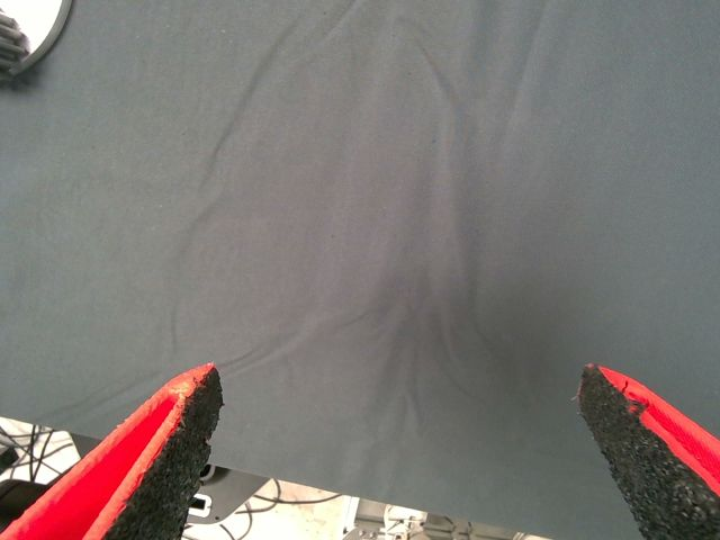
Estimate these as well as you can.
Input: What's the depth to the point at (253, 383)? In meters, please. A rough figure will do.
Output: 0.29
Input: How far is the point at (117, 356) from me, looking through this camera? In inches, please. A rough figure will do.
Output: 11
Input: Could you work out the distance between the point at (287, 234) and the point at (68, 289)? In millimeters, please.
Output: 144
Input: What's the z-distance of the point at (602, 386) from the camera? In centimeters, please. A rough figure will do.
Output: 9
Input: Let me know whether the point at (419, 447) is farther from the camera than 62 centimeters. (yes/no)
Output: no
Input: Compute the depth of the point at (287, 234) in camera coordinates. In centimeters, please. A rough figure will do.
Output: 27
